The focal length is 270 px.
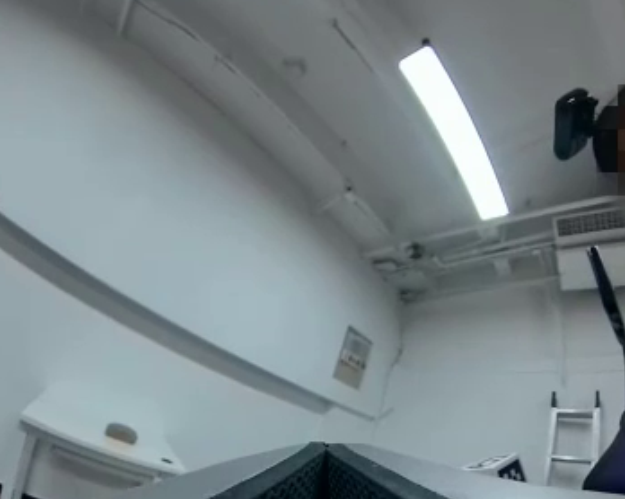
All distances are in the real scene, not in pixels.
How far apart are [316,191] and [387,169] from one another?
0.72m

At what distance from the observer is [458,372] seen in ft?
8.33

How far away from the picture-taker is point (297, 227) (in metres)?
2.67

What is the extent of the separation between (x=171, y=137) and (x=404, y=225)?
7.916 feet

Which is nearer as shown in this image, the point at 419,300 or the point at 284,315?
the point at 284,315

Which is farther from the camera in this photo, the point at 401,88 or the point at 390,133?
the point at 390,133

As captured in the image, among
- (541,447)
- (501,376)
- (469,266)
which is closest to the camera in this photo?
(541,447)

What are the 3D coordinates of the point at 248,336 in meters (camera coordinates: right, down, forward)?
(-0.510, 0.674, 2.035)

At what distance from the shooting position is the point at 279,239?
97.89 inches

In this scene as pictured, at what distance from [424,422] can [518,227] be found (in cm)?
229.6

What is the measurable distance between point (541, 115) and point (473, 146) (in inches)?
33.33

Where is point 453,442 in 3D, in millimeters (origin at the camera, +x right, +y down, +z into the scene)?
(1424, 1854, 2054)

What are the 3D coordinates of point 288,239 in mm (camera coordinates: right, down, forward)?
(-224, -95, 2556)

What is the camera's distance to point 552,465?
1.29 meters

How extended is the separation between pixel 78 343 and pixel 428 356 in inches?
133.31

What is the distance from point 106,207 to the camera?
62.81 inches

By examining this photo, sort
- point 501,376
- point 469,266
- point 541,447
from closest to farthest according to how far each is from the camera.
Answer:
point 541,447 < point 501,376 < point 469,266

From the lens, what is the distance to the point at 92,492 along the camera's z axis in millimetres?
1014

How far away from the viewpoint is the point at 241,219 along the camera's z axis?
227.7 cm

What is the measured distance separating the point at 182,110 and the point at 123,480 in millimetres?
2818

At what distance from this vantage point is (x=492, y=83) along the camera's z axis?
1.73 metres

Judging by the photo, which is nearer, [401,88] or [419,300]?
[401,88]

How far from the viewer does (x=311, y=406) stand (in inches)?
94.98
